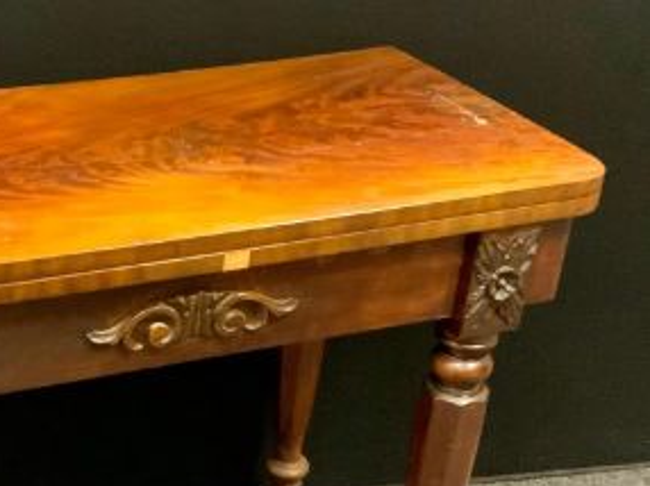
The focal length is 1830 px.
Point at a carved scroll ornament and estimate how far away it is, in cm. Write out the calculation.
Pixel: (194, 319)
Opposite edges: (87, 337), (298, 300)
Apparent size = √((298 - 87)² + (337 - 300)²) = 214 px
Physical size ≈ 21.4 cm
Depth = focal length · physical size / apparent size = 1830 · 21.4 / 214 = 183.0 cm
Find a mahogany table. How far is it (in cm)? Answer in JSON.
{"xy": [110, 280], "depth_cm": 172.5}
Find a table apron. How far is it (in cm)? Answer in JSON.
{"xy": [137, 325], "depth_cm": 179.9}
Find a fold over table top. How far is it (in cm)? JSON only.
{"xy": [89, 185], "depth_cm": 182.1}
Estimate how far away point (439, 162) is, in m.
1.886
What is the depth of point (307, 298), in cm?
186.3
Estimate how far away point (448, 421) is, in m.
2.026
